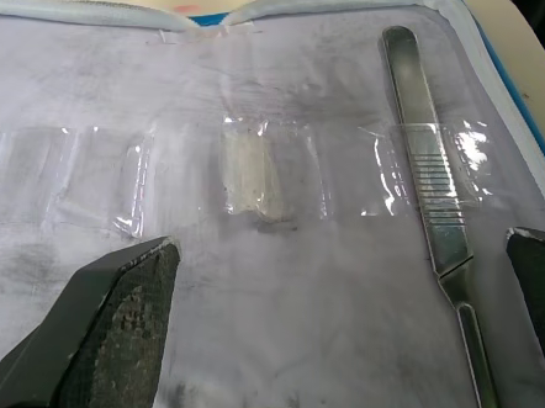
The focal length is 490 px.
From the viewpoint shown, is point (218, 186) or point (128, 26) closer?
point (218, 186)

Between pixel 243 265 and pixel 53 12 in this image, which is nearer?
pixel 243 265

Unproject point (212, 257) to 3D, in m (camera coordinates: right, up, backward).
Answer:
(-0.013, -0.012, -0.111)

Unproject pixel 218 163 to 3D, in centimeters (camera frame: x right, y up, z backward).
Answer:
(-1.4, 1.1, -12.6)

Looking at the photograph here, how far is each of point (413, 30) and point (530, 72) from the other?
0.132ft

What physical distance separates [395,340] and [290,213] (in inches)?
1.49

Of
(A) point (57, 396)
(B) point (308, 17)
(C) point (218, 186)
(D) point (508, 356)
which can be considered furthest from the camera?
(B) point (308, 17)

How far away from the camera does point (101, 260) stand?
83 mm

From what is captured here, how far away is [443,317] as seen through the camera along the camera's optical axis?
97 millimetres

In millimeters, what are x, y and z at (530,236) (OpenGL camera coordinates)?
(48, -6, -87)

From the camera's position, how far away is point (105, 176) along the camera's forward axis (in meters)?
0.126

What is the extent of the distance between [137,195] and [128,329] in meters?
0.054

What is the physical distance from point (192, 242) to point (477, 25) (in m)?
0.118

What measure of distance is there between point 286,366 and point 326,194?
4.3 centimetres

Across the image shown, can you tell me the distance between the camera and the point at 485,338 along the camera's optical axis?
0.308 feet

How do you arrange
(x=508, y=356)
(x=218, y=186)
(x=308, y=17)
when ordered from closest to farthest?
(x=508, y=356)
(x=218, y=186)
(x=308, y=17)

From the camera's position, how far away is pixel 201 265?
11.0cm

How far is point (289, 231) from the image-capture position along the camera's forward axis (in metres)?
0.113

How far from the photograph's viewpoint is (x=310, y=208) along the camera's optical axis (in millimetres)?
116

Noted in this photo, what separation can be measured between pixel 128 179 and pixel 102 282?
5.7 centimetres

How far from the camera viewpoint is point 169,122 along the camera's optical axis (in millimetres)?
137

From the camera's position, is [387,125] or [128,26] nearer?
[387,125]

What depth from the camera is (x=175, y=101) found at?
0.467 feet
